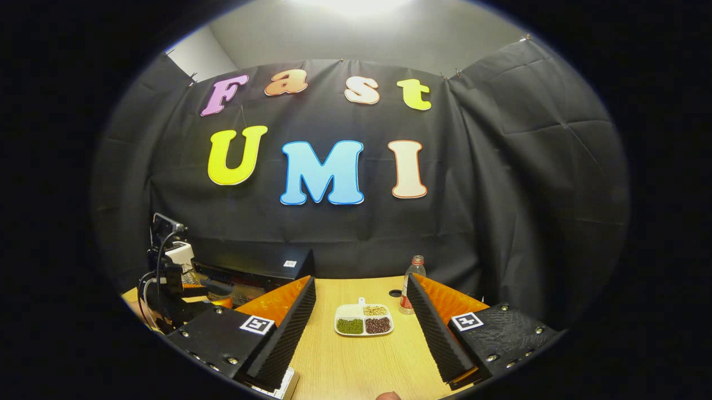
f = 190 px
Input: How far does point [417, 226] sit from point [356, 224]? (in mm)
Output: That's roughly 271 mm.
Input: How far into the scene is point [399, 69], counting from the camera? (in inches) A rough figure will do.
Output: Somewhere near 37 in.
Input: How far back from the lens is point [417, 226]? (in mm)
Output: It's roughly 757 mm from the lens.
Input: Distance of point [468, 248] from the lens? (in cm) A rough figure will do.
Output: Roughly 78 cm.
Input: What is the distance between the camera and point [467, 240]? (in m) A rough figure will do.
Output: Roughly 0.79 m from the viewpoint.
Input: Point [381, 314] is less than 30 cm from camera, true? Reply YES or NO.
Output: NO
